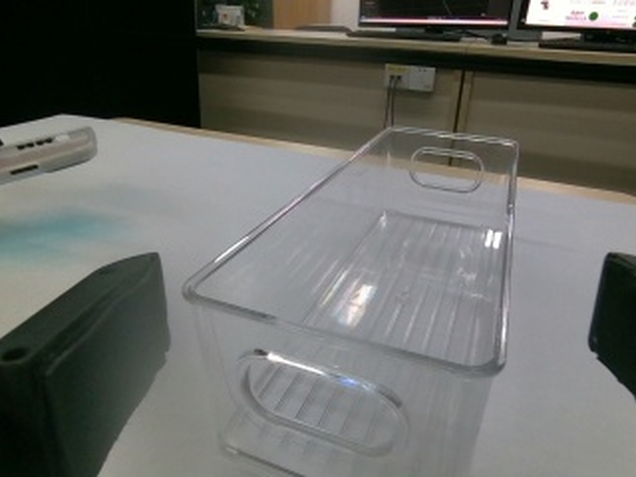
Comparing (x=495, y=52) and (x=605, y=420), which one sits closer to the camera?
(x=605, y=420)

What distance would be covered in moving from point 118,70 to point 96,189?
1.14m

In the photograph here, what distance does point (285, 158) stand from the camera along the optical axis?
1.617ft

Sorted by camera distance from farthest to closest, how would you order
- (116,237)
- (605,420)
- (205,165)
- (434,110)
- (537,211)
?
1. (434,110)
2. (205,165)
3. (537,211)
4. (116,237)
5. (605,420)

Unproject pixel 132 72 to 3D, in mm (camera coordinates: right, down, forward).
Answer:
(-576, -517, 1367)

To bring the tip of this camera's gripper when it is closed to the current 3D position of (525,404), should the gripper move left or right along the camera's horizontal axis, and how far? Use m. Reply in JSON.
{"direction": "right", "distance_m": 0.079}

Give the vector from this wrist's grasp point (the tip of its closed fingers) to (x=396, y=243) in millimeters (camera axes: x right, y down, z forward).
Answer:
(44, -3, 207)

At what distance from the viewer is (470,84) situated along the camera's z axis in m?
1.40

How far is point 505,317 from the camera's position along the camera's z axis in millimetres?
129

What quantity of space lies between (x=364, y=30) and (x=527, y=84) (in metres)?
0.71

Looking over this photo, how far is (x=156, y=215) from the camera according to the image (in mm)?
361

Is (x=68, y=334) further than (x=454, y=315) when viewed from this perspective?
No

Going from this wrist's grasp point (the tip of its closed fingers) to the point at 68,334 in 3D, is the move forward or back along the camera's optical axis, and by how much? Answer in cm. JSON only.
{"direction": "back", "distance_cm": 5.0}

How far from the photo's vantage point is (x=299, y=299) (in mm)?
235

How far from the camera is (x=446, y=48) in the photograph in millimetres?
1090

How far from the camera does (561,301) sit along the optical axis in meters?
0.26

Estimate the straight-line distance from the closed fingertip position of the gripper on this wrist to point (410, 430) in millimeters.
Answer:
53

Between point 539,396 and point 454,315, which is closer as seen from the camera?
point 539,396

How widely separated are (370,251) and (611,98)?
136.2 cm

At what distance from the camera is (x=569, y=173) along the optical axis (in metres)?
1.41

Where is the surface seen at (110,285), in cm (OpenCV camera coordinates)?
(-3.5, 0.8, 7.4)

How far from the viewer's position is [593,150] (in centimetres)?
134.9

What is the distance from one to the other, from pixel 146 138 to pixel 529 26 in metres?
1.50

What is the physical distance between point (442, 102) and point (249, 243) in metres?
1.45

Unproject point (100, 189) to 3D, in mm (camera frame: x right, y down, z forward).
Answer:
(-201, -45, 410)

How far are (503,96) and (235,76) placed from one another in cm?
99.1

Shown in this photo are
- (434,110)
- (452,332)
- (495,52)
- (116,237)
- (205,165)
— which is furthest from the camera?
(434,110)
